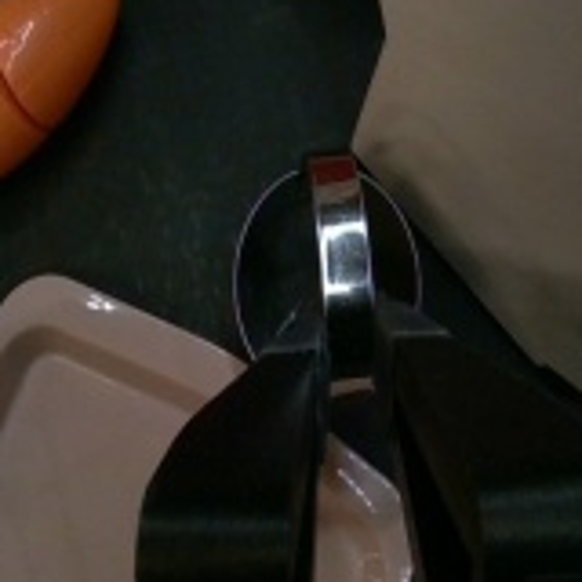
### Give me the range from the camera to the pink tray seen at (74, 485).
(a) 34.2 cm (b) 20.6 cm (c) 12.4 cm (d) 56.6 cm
b

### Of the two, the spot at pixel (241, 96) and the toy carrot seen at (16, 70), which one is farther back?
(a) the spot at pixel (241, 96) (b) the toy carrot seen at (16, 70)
a

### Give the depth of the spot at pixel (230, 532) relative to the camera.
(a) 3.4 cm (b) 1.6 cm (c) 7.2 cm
c

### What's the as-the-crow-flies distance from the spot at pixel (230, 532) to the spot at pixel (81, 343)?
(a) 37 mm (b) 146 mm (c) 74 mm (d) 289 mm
b

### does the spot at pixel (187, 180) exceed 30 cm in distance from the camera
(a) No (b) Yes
a

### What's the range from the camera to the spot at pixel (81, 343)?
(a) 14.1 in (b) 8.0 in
b

